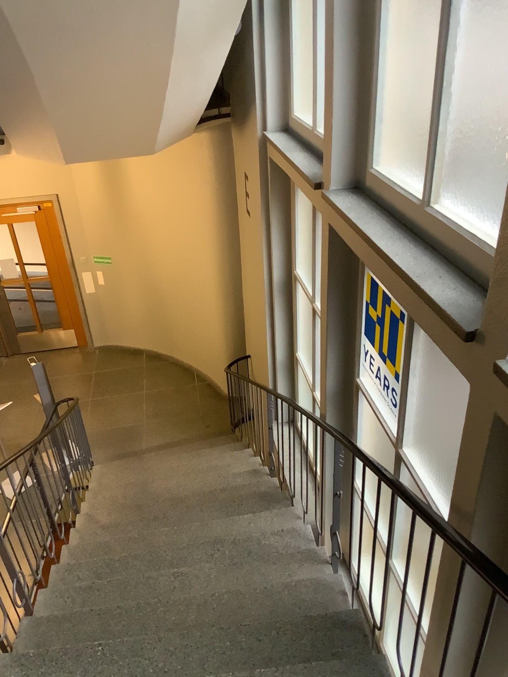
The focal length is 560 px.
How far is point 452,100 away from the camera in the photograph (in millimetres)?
1915

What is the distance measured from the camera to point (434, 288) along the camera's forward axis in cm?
186

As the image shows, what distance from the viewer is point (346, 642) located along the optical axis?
93.3 inches

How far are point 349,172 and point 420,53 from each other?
65 centimetres

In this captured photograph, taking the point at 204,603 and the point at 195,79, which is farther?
the point at 195,79

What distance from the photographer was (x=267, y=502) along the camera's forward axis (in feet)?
13.7

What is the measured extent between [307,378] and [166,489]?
1.53m

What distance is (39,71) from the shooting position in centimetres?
302

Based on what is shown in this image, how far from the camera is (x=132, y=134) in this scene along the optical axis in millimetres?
4254

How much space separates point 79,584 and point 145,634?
29.6 inches

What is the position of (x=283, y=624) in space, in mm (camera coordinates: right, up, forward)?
(136, -1320, 2527)

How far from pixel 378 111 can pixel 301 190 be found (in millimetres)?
764

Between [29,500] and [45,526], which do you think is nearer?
[29,500]

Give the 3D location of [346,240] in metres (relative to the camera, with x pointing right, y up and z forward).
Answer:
(0.43, 0.42, 2.60)

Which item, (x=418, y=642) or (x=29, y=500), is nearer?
(x=418, y=642)

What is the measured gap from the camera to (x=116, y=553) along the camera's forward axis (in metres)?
3.50

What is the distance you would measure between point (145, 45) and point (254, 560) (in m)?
2.87

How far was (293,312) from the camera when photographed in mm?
4957

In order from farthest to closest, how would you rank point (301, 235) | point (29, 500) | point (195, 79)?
point (301, 235) > point (195, 79) > point (29, 500)

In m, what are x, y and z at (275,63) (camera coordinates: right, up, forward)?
(0.16, 1.97, 4.12)

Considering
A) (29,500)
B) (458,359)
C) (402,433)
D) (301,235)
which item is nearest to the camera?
(458,359)

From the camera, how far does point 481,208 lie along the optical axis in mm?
1854

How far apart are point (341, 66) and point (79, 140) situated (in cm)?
232
